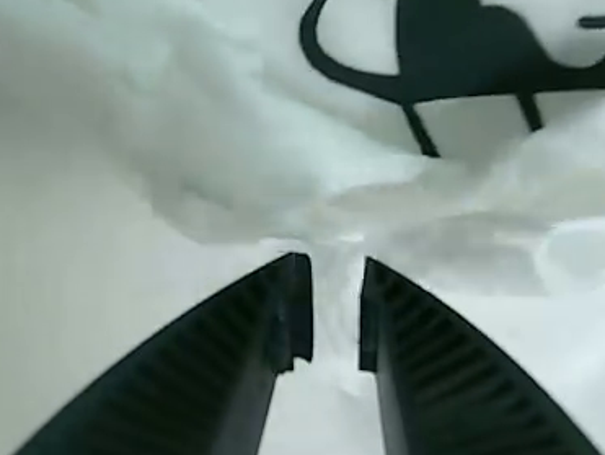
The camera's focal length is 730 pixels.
**Question:** Of the surface at [276, 419] and the surface at [234, 379], which sits deeper in the scene?
**Answer:** the surface at [276, 419]

**Question:** What's the range from the camera to the surface at [253, 325]?
**Answer:** That's 11.5 centimeters.

**Question:** Is the surface at [491, 436] nearer to the point the photo was taken from than the surface at [475, 194]?
**Answer:** yep

